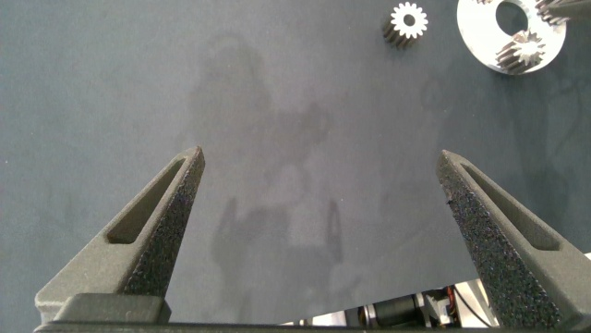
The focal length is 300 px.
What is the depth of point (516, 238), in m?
0.080
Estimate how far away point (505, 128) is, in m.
0.359
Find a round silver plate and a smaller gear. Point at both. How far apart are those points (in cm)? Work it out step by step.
Round silver plate: at (485, 37), depth ≈ 36.5 cm
Smaller gear: at (403, 29), depth ≈ 33.0 cm
Difference across the image ≈ 11.4 cm
Depth difference = 36.5 − 33.0 = 3.5 cm
Straight-line distance = √(difference across the image² + depth difference²) = √(11.4² + 3.5²) = 11.9 cm
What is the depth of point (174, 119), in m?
0.314
